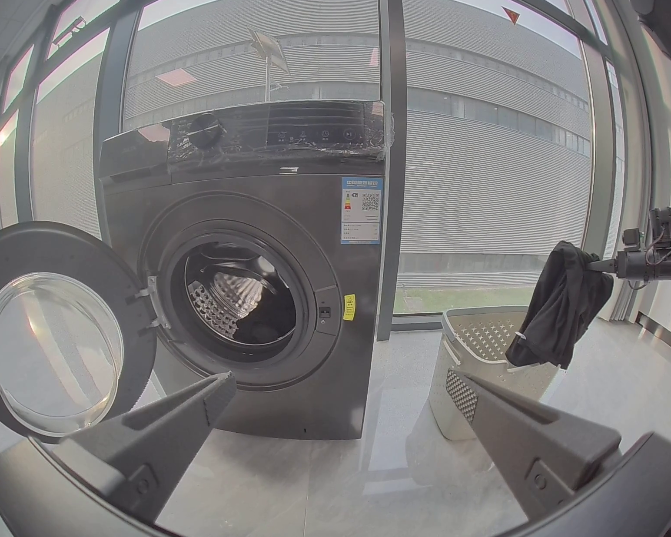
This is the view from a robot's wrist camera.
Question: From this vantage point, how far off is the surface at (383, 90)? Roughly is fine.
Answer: Around 77 cm.

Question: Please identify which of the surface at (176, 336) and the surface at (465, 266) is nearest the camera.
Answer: It looks like the surface at (176, 336) is nearer.

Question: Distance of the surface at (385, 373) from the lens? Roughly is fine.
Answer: It's 85 cm away.

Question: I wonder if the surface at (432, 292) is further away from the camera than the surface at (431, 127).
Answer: yes

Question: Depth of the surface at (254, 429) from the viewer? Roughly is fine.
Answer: That's 55 cm.

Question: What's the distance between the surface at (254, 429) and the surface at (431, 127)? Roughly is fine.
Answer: approx 126 cm

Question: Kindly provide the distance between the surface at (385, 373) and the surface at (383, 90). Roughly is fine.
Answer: roughly 117 cm

